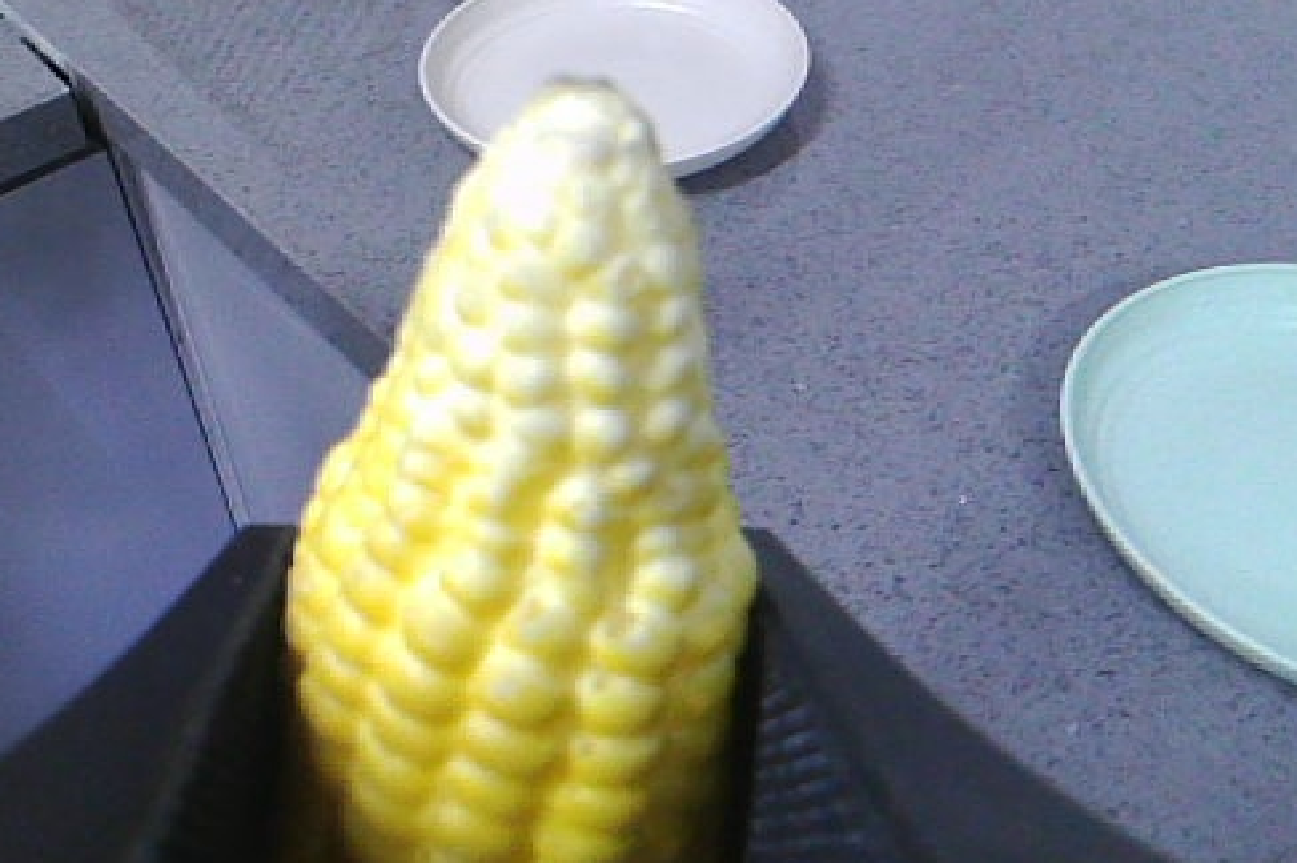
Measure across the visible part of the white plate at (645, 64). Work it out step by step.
Physical size ≈ 20.5 cm
Opposite edges: (430, 36), (800, 85)
Size in the image = sqrt((800 - 430)^2 + (85 - 36)^2) = 373 px
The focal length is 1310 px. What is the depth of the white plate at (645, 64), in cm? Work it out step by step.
Depth = focal length * physical size / size in the image = 1310 * 20.5 / 373 = 72.0 cm
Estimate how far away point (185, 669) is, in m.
0.088
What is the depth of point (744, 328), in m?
0.575
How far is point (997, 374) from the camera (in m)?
0.546
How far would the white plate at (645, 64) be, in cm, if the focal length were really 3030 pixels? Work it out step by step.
Depth = focal length * physical size / size in the image = 3030 * 20.5 / 373 = 166.5 cm
